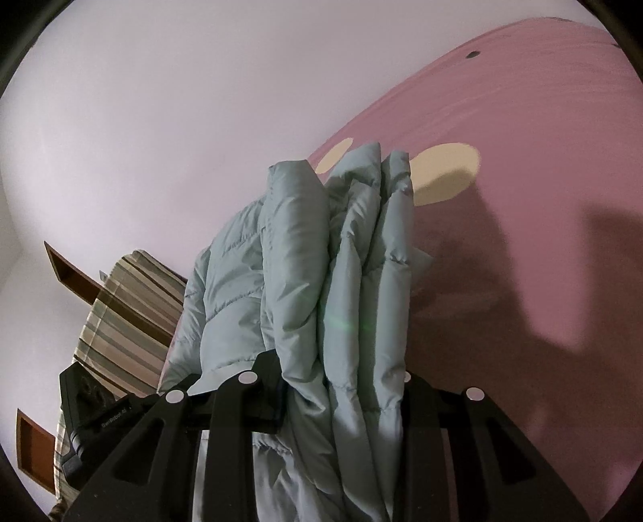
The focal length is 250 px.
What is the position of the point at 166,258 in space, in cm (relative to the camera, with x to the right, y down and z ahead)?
(-86.9, -6.3, 116.3)

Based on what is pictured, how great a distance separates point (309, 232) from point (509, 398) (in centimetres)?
12.4

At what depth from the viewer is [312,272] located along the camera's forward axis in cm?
9.5

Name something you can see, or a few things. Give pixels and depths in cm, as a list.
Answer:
- striped pillow (129, 313): 94.8 cm

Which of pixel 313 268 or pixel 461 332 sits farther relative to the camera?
pixel 461 332

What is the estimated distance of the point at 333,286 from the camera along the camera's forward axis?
92 mm

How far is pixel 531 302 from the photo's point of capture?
0.10 metres

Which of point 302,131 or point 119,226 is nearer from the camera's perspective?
point 302,131

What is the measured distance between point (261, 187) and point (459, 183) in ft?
2.49

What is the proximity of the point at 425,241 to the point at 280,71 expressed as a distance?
26.23 inches

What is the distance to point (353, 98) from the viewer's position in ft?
1.87

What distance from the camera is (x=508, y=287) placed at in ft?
0.36

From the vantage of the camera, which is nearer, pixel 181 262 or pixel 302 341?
pixel 302 341

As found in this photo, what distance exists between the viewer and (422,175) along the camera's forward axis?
0.22m

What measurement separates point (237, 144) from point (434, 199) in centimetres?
72.3

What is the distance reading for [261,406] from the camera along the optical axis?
7.3 centimetres

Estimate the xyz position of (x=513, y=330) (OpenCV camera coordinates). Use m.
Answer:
(0.098, 0.031, 0.097)

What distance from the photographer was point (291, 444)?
0.07m
